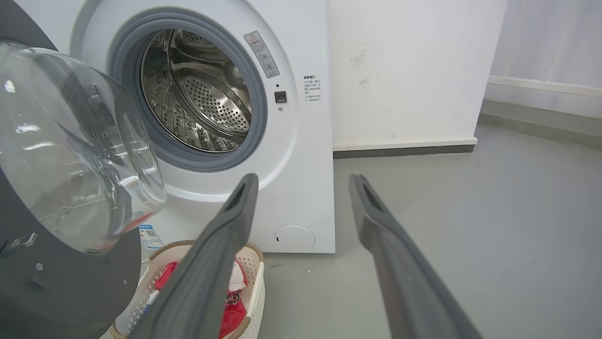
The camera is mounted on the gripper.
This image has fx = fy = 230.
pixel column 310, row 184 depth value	21.3 in.
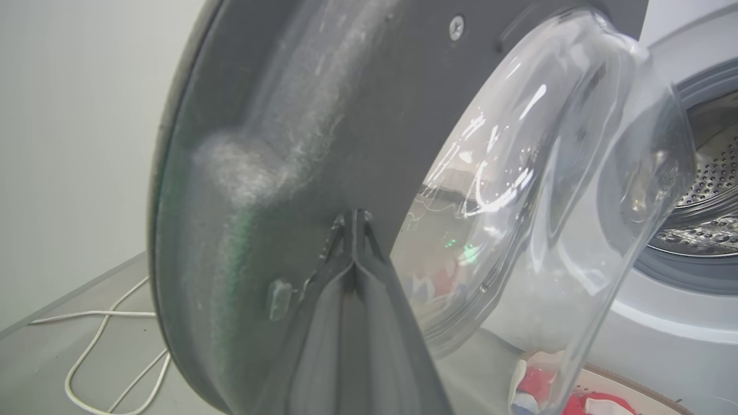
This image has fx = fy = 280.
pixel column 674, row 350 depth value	17.3 in.
